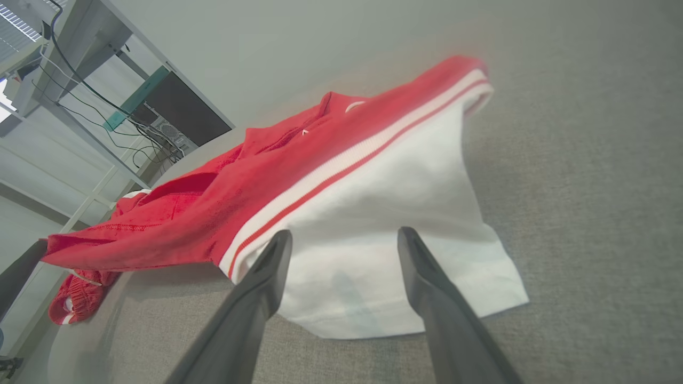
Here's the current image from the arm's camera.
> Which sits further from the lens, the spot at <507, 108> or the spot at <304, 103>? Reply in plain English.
Looks like the spot at <304, 103>.
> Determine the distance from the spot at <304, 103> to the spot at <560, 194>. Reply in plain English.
Just about 331 millimeters.
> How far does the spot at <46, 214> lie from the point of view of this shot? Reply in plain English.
Its depth is about 1357 millimeters.
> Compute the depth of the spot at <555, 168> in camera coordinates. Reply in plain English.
Estimated at 136 millimeters.
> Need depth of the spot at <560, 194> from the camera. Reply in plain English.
That's 127 millimeters.
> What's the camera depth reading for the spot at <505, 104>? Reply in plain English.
Approximately 178 millimeters.
